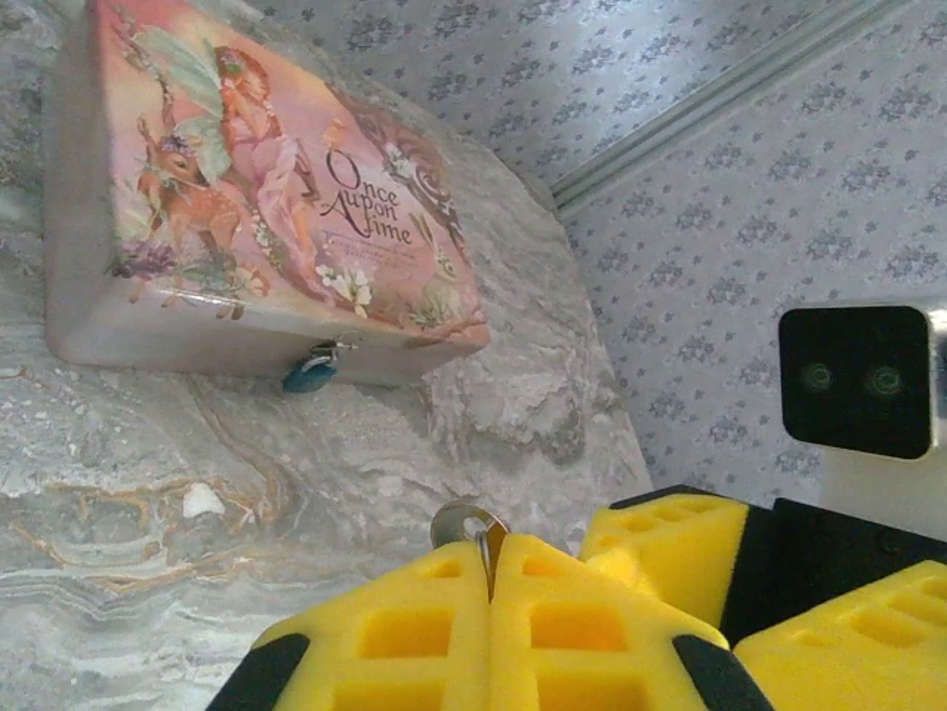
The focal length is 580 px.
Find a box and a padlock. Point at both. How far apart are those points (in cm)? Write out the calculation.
Box: pixel (253, 194), depth ≈ 29.0 cm
Padlock: pixel (312, 372), depth ≈ 33.5 cm
Offset in the image plane ≈ 9.2 cm
Depth offset = 33.5 − 29.0 = 4.5 cm
Total distance = √(offset in the image plane² + depth offset²) = √(9.2² + 4.5²) = 10.2 cm
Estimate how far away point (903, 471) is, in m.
0.159
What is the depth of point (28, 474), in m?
0.246
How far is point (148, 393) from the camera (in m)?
0.299
